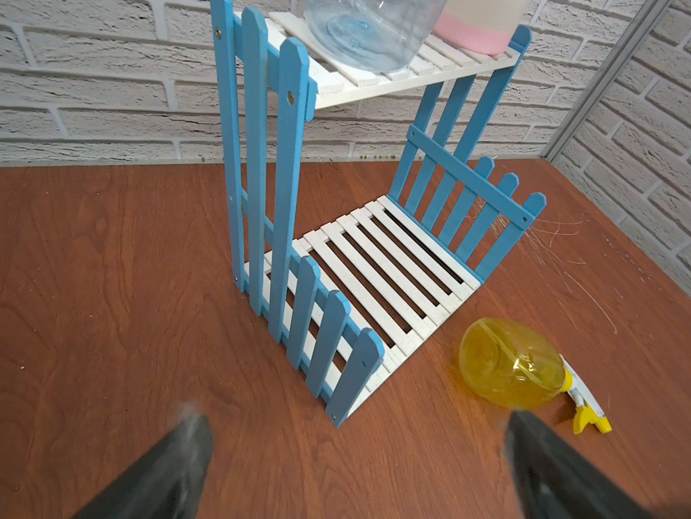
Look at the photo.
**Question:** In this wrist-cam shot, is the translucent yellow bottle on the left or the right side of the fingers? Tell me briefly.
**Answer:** Right, as far as I can tell.

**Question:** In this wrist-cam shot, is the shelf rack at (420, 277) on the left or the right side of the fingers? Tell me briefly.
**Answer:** Right, as far as I can tell.

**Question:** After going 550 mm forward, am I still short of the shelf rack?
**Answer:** No.

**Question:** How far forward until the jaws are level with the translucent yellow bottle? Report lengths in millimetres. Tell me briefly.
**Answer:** 181 mm or so.

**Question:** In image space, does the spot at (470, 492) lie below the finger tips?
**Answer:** Yes.

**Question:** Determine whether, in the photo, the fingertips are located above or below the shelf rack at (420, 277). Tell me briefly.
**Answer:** In the photo, the fingertips are below the shelf rack at (420, 277).

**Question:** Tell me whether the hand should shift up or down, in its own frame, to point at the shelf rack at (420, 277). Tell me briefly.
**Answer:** Go down.

